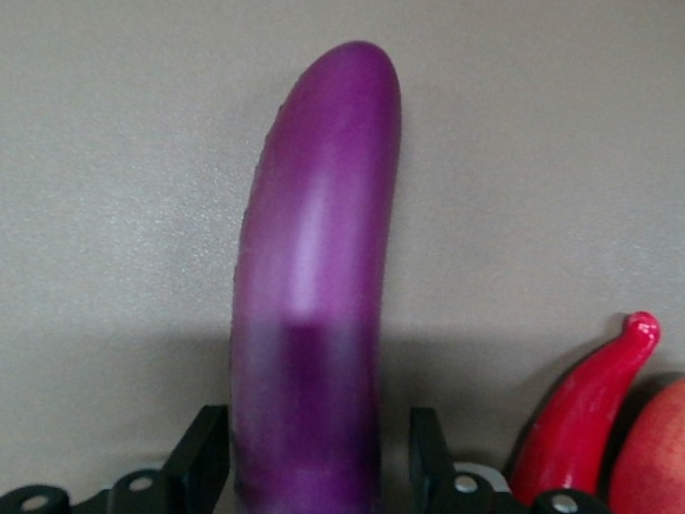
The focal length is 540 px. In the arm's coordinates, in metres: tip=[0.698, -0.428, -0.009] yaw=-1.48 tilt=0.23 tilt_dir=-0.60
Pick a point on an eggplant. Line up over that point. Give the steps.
Eggplant: pixel (309, 277)
Where the gripper would land: (318, 433)
Gap right in the image: about -0.006 m
Gap up in the image: about 0.048 m
Image right, in the arm's axes = (cos(yaw), sin(yaw)) = (cos(-1.48), sin(-1.48)) = (0.091, -0.996)
Image up, in the arm's axes = (-sin(yaw), cos(yaw)) = (0.996, 0.091)
Move = gap right * image right + gap up * image up = -0.006 * (0.091, -0.996) + 0.048 * (0.996, 0.091) = (0.047, 0.010) m
Target = tip + move = (0.698, -0.428) + (0.047, 0.010) = (0.745, -0.418) m
Length of the move = sqrt(0.047^2 + 0.010^2) = 0.048 m
Lined up before moving (within 0.02 m)? 0.048 >= 0.02, so no
